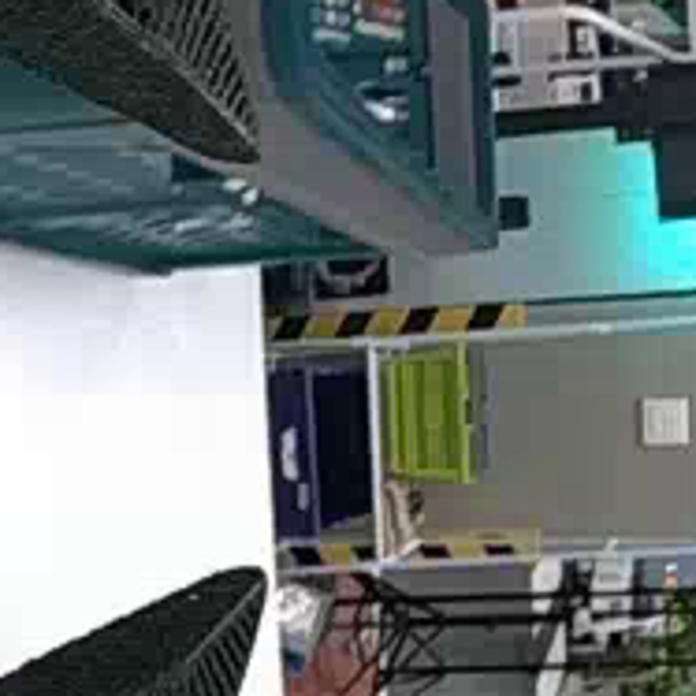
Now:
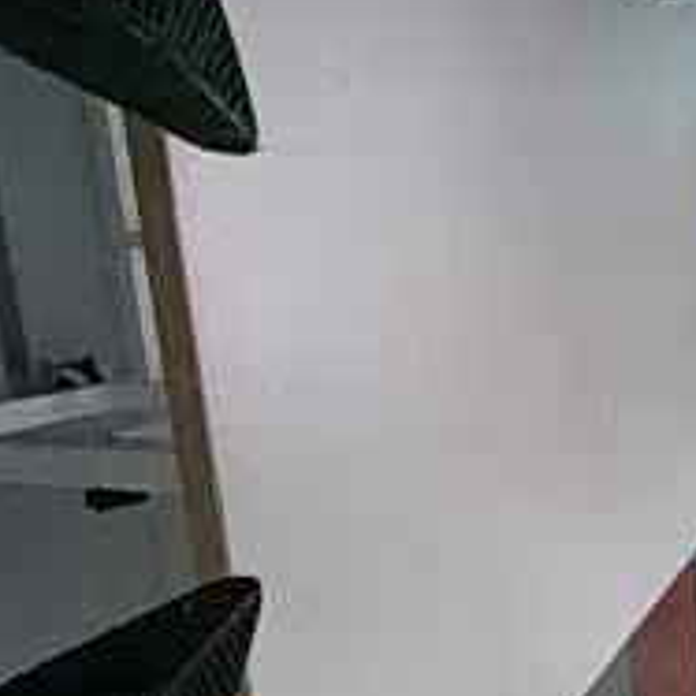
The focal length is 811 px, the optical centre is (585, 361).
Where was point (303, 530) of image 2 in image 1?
out of view
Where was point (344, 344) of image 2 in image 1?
out of view
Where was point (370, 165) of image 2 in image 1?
out of view
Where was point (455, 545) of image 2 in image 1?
out of view
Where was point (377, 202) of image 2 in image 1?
out of view
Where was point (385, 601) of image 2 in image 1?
out of view
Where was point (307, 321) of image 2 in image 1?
out of view
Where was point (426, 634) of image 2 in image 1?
out of view
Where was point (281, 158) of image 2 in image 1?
out of view
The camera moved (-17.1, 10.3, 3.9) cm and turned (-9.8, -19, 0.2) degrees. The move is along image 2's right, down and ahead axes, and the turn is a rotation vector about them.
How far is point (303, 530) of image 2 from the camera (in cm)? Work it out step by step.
Same point in image 1: out of view, so can't triangulate
Depth: about 24.5 cm
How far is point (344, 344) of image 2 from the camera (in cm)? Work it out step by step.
Same point in image 1: out of view, so can't triangulate
Depth: about 26.4 cm
